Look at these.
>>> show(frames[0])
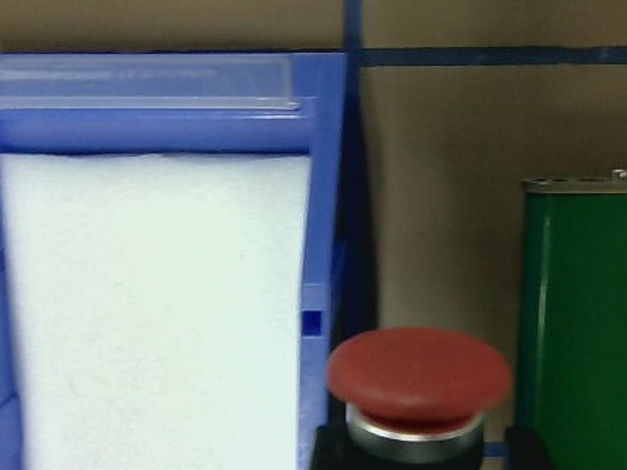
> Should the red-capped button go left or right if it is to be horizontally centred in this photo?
left
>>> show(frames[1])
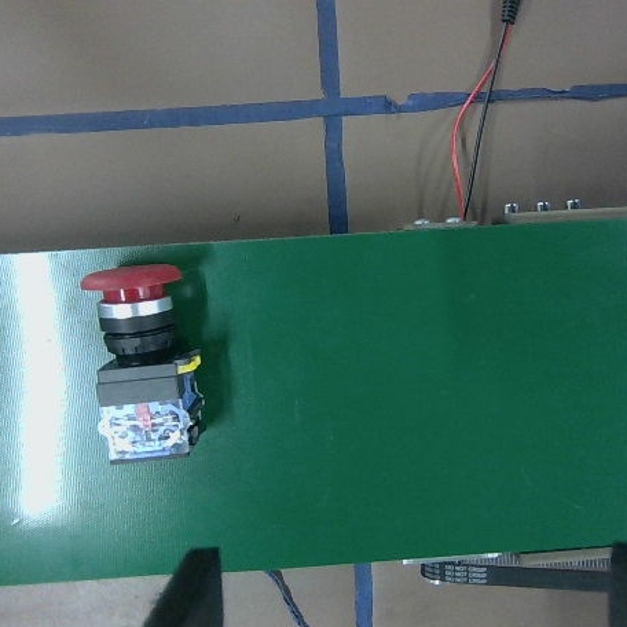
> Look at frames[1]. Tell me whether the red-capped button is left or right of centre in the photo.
left
